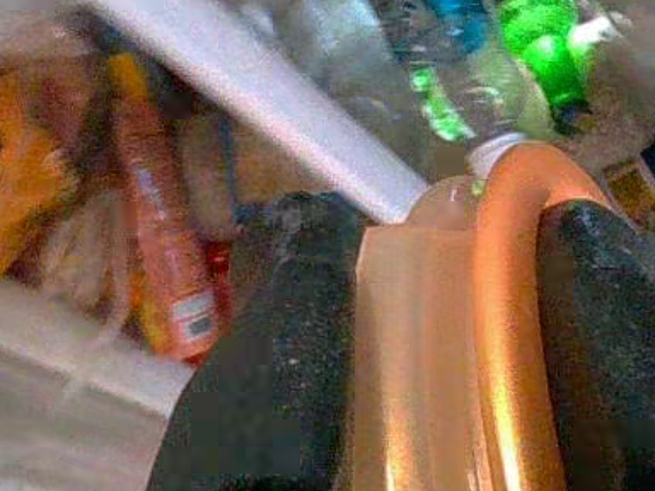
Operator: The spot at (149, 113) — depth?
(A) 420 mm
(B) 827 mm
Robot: (A)
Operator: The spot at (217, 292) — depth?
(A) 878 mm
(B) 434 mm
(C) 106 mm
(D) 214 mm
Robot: (B)
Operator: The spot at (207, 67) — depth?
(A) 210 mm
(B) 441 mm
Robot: (A)
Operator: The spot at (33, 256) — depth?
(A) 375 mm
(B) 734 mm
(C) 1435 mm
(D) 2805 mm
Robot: (A)
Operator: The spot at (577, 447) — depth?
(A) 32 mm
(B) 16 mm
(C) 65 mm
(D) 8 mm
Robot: (C)
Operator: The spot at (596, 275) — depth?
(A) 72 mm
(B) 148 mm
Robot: (A)
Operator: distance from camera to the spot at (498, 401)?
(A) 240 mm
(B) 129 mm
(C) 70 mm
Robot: (C)
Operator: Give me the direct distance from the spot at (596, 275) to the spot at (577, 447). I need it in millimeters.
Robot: 18 mm
